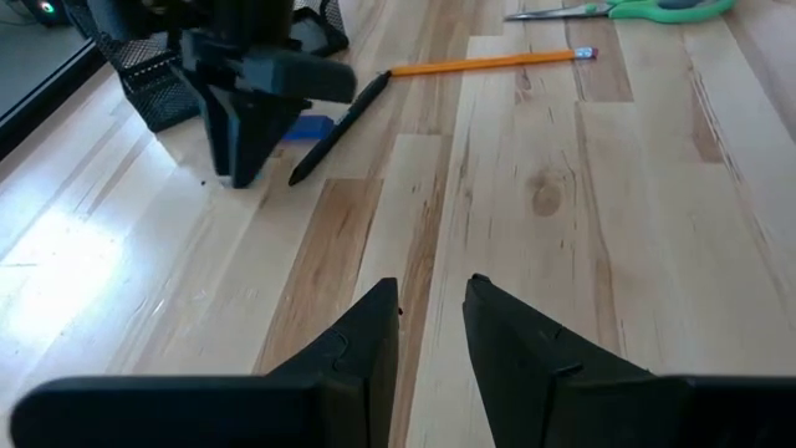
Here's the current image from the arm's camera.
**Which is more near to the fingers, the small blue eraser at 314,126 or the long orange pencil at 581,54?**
small blue eraser

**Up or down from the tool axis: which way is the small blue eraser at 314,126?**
up

